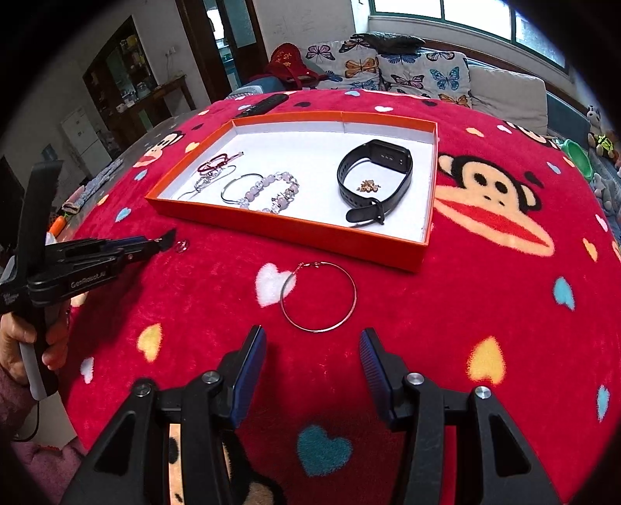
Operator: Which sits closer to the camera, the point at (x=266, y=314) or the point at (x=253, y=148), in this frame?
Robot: The point at (x=266, y=314).
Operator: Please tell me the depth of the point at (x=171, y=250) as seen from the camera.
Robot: 8.0 inches.
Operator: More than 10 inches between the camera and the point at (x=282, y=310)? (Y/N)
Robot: N.
